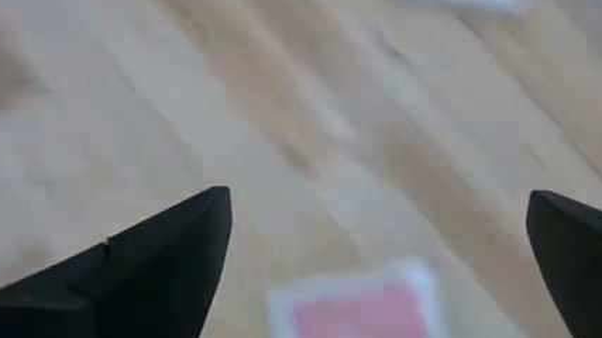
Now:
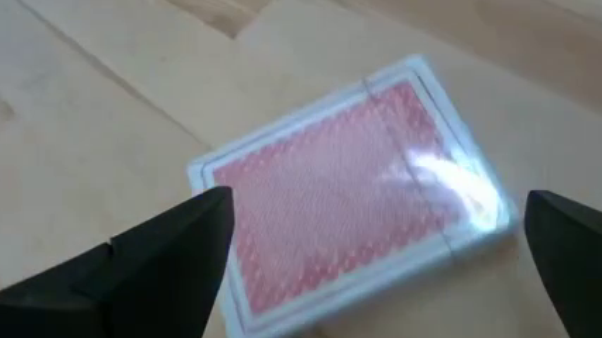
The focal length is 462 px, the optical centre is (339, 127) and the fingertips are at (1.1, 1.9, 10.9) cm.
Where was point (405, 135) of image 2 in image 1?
[408, 319]
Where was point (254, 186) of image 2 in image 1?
[319, 323]
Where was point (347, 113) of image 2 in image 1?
[381, 291]
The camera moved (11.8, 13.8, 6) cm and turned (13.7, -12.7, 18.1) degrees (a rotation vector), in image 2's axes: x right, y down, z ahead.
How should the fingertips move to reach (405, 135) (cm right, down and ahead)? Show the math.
Same point in image 1: (408, 319)
Lens distortion: small
With the camera's turn undone = (408, 319) rotated by (-13.7, 12.7, -18.1) degrees = (627, 429)
Parallax in y = 429 - 135 = 294 px
Pixels from centre = 429 - 127 = 302 px
Depth = (focal length · move down - pixels from centre · move ahead) / parallax = (462 · 13.8 - 302 · 6) / 294 = (6375.6 - 1812) / 294 = 4563.6 / 294 = 15.5 cm
Right of the camera = (x - centre x) · depth / focal length = (405 - 339) · 15.5 / 462 = 2.2 cm
Down from the camera = (y - centre y) · depth / focal length = (135 - 127) · 15.5 / 462 = 0.3 cm
Offset = (right, down, depth) - fingertips = (2.2, 0.3, 15.5) - (1.1, 1.9, 10.9) = (1.1, -1.6, 4.6) cm
Between the fingers? no
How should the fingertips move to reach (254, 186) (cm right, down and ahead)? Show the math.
Same point in image 1: (319, 323)
Lens distortion: small
With the camera's turn undone = (319, 323) rotated by (-13.7, 12.7, -18.1) degrees = (520, 457)
Parallax in y = 457 - 186 = 271 px
Pixels from centre = 457 - 127 = 330 px
Depth = (focal length · move down - pixels from centre · move ahead) / parallax = (462 · 13.8 - 330 · 6) / 271 = (6375.6 - 1980) / 271 = 4395.6 / 271 = 16.2 cm
Right of the camera = (x - centre x) · depth / focal length = (254 - 339) · 16.2 / 462 = -3.0 cm
Down from the camera = (y - centre y) · depth / focal length = (186 - 127) · 16.2 / 462 = 2.1 cm
Offset = (right, down, depth) - fingertips = (-3.0, 2.1, 16.2) - (1.1, 1.9, 10.9) = (-4.1, 0.2, 5.3) cm
Between the fingers? no
